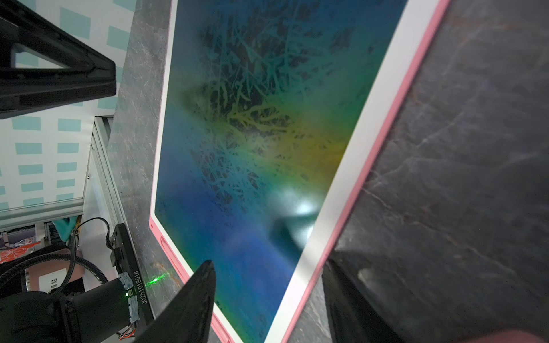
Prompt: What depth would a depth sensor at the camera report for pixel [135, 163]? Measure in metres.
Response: about 0.256 meters

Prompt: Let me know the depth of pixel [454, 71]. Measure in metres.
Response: about 0.064 meters

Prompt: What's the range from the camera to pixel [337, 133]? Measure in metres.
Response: about 0.088 meters

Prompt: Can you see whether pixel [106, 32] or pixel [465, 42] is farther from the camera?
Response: pixel [106, 32]

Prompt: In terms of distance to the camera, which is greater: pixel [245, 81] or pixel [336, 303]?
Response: pixel [245, 81]

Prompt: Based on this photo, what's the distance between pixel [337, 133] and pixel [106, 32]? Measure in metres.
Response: about 0.390 meters

